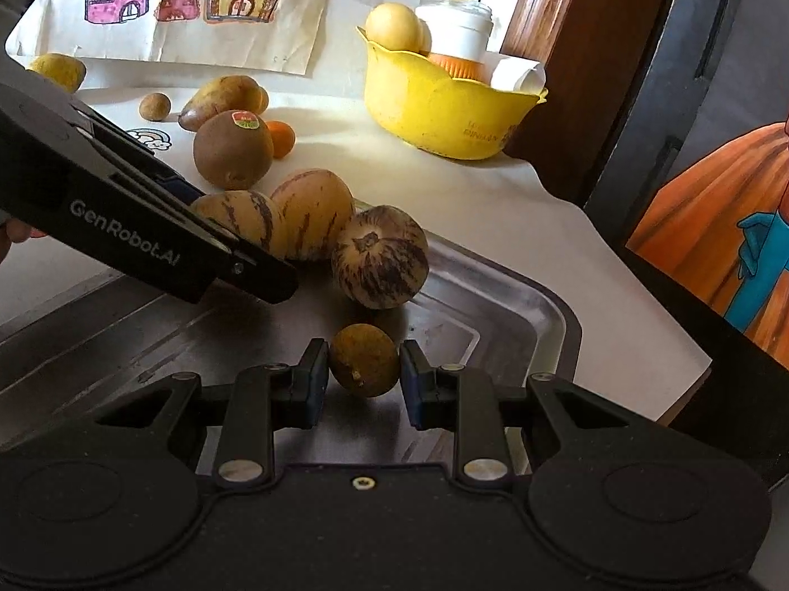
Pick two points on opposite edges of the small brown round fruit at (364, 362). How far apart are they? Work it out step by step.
Real size ≈ 2.7 cm
Endpoints: (364, 323), (364, 398)
Size in the image = 398 − 323 = 75 px
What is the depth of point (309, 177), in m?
0.214
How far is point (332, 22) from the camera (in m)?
0.445
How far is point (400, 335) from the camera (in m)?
0.201
